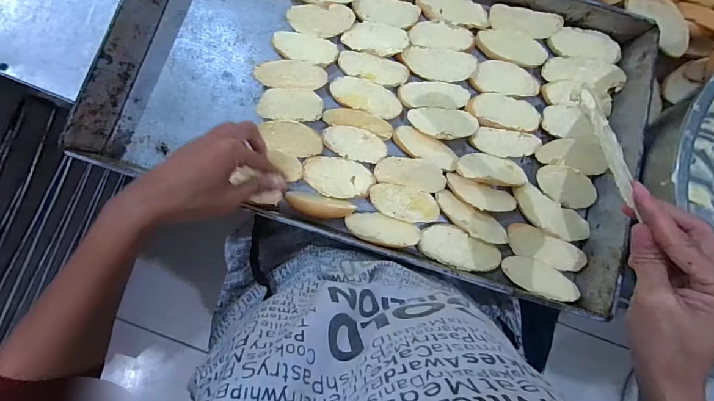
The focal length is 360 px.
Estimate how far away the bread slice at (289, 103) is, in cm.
45.0
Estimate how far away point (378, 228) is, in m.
0.415
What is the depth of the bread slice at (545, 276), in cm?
42.6
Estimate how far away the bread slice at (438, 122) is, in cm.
44.9
